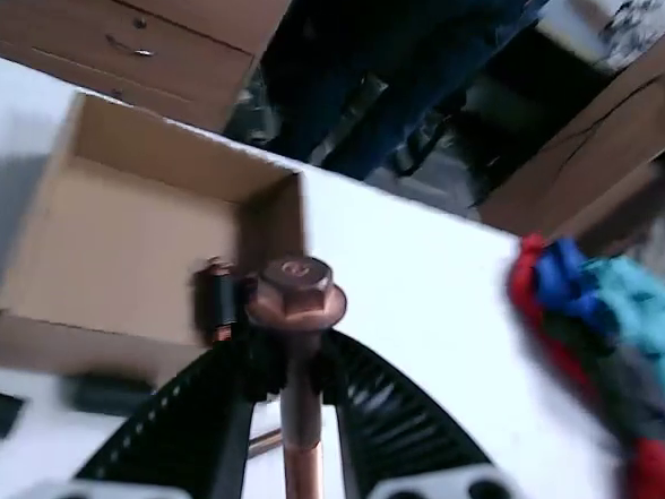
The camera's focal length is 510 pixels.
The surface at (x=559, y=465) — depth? 41.5 cm.
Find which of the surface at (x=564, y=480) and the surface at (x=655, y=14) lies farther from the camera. The surface at (x=655, y=14).
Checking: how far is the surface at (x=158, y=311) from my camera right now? 30.4 cm.
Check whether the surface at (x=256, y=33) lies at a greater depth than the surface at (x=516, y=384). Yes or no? Yes.
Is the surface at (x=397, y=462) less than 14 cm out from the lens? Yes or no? Yes.
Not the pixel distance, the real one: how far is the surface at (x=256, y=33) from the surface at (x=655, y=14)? 198.9 cm.
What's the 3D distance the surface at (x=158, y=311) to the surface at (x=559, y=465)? 33.6 cm.
